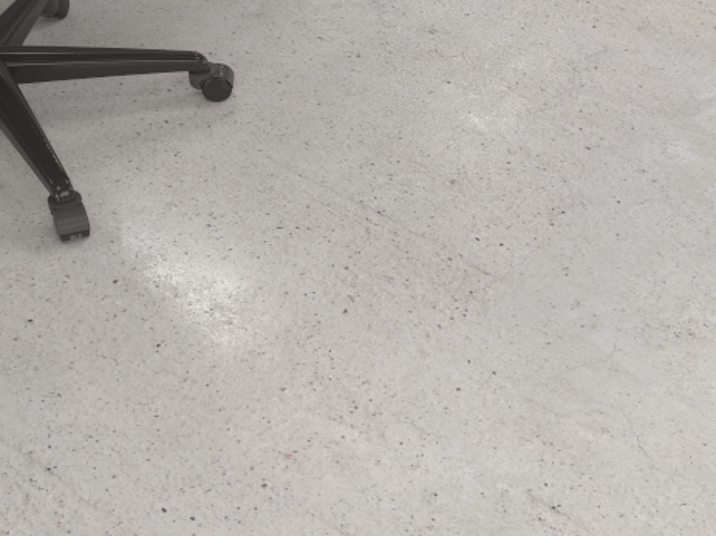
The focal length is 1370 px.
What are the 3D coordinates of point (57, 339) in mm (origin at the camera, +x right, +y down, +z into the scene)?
(-420, 101, 1969)

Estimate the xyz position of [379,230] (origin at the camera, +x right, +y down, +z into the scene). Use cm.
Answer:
(3, -6, 215)

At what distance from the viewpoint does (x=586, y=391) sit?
186 centimetres

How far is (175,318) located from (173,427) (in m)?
0.22

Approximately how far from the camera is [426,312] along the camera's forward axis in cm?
200

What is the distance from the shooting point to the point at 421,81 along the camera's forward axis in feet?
8.24

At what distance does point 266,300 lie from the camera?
79.8 inches

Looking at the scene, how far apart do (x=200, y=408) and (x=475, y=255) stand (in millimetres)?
508

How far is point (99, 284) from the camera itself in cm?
206

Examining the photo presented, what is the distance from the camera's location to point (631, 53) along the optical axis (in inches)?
102

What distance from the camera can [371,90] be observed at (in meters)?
2.49

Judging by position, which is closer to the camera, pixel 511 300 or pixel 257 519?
pixel 257 519

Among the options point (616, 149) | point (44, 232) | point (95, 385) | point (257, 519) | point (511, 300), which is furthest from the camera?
point (616, 149)

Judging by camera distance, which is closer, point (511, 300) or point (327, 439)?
point (327, 439)

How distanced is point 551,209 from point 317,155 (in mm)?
411

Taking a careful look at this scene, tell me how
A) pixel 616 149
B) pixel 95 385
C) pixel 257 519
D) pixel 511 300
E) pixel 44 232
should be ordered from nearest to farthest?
pixel 257 519 → pixel 95 385 → pixel 511 300 → pixel 44 232 → pixel 616 149

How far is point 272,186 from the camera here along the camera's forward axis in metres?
2.26

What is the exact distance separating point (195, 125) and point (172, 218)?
270 mm

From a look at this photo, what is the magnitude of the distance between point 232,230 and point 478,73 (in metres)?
0.63

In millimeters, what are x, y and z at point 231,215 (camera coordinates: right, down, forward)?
(-199, -82, 2192)

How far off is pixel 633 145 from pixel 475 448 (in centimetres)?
78

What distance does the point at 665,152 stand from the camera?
7.60 ft
